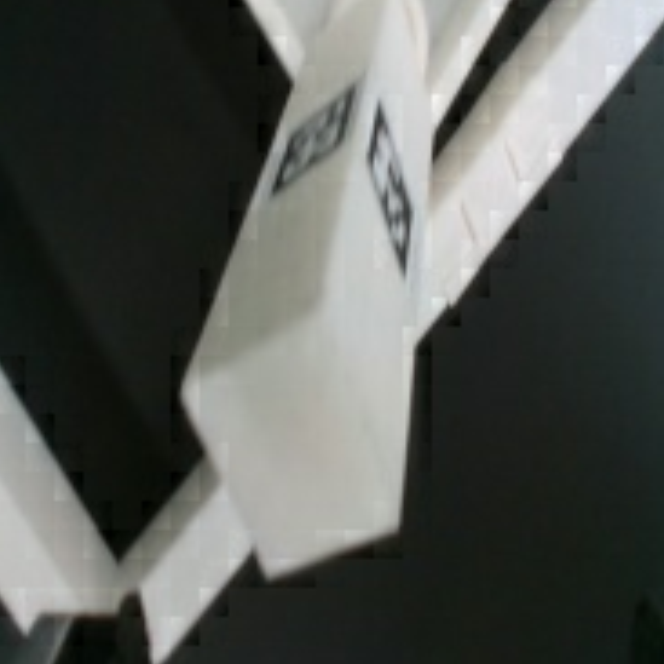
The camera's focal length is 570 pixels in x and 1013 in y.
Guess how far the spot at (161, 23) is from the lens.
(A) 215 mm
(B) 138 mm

(A)

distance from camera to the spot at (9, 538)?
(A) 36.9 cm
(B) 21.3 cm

(B)

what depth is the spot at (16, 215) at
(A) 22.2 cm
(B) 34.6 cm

(A)

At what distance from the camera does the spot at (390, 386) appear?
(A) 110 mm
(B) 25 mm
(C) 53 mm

(A)

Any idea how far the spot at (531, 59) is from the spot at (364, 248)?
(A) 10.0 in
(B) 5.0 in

(B)

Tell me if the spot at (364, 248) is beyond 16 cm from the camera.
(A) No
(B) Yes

(A)

